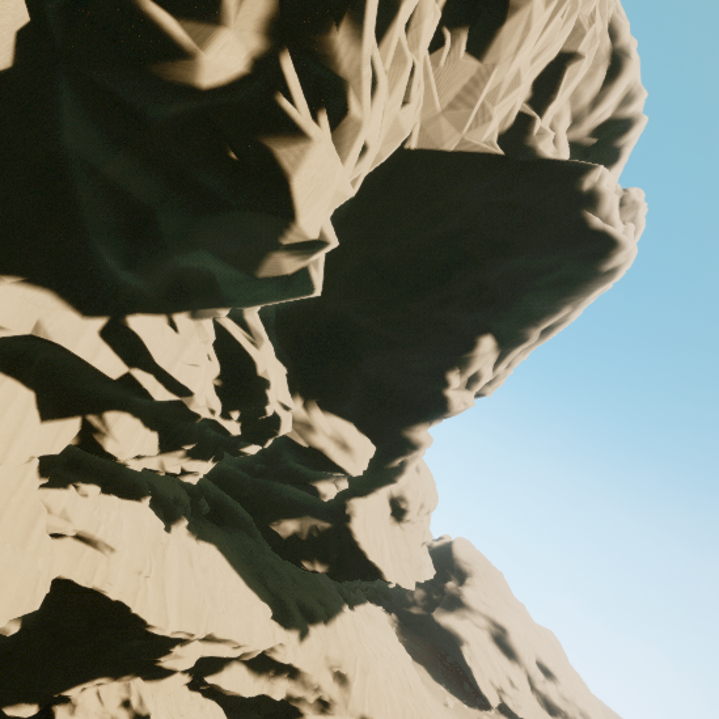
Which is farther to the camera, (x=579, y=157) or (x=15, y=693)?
(x=579, y=157)

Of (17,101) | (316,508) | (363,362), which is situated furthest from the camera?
(316,508)

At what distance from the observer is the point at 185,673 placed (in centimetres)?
1836

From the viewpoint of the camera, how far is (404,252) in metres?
21.9

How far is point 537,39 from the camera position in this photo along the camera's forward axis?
1692cm

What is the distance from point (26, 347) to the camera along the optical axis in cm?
875

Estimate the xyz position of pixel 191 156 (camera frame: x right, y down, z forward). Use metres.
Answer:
(-2.57, -3.10, 6.25)

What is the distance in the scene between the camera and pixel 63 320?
8.27m

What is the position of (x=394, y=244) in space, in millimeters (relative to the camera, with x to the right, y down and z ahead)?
(1747, -5883, 21455)

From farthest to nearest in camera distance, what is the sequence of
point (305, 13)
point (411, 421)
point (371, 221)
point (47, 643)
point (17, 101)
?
point (411, 421)
point (371, 221)
point (47, 643)
point (305, 13)
point (17, 101)

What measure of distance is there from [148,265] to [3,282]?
241 centimetres

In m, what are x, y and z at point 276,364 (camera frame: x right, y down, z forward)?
(-3.76, 0.23, 18.73)

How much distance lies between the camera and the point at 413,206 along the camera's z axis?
1992cm

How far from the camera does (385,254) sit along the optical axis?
859 inches

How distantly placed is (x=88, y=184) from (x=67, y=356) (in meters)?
4.34

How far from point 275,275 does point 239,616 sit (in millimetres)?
19080

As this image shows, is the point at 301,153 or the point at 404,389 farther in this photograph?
the point at 404,389

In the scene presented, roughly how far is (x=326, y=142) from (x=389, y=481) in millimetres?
27984

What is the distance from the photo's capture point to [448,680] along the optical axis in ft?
211

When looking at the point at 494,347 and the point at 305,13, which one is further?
the point at 494,347

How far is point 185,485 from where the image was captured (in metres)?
27.2

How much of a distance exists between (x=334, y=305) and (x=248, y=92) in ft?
55.6

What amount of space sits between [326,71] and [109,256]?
548 cm
